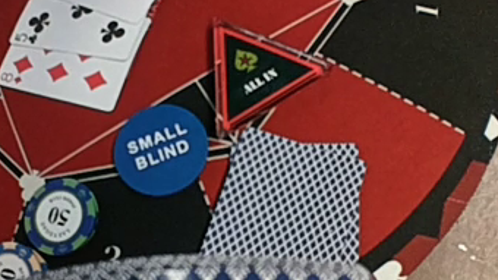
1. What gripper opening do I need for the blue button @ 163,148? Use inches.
2 inches
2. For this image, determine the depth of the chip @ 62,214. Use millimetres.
244 millimetres
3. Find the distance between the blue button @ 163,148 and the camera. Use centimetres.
25 centimetres
